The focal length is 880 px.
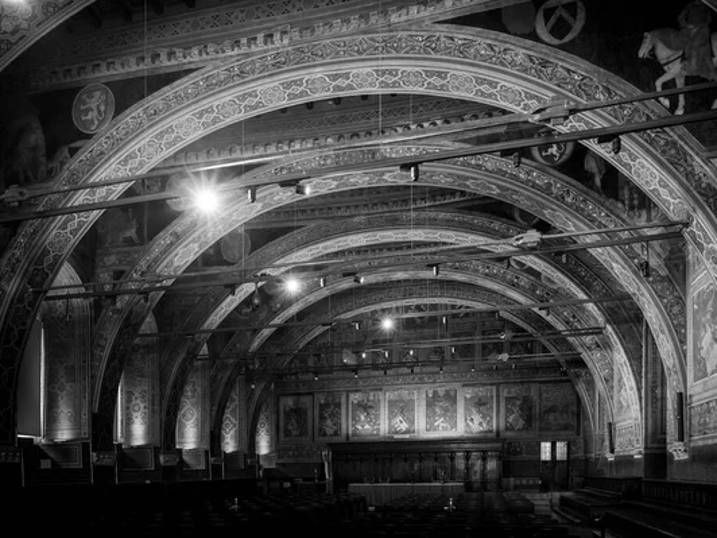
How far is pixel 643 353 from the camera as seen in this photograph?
21645 millimetres

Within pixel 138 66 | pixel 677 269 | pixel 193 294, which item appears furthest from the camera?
pixel 193 294

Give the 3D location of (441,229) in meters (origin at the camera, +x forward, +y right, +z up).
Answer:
(23.85, 2.25, 1.06)

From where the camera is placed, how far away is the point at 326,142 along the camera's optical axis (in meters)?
18.1

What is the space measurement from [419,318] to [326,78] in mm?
23864

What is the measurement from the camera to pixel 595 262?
22931 mm

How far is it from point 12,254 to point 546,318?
1945 cm

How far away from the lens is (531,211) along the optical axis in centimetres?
1960

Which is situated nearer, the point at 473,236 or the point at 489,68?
the point at 489,68

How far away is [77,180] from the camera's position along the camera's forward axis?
15609 mm

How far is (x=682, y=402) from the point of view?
1638cm

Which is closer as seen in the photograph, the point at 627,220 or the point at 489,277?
the point at 627,220

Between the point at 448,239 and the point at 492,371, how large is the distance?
14.6 metres

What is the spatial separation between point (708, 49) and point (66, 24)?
10.4 m

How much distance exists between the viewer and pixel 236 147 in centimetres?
1880

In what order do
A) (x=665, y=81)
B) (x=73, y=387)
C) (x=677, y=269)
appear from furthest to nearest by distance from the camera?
(x=73, y=387) > (x=677, y=269) > (x=665, y=81)

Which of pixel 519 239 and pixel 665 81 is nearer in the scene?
pixel 665 81

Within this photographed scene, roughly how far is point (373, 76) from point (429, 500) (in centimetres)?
1021

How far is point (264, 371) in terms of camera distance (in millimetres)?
33867

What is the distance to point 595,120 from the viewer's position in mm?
13088

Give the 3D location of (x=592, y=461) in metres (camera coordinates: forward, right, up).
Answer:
(33.17, 8.83, -7.28)

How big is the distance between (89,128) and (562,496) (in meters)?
18.4

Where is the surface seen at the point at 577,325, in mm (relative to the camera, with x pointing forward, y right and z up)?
(28426, 7091, -1833)
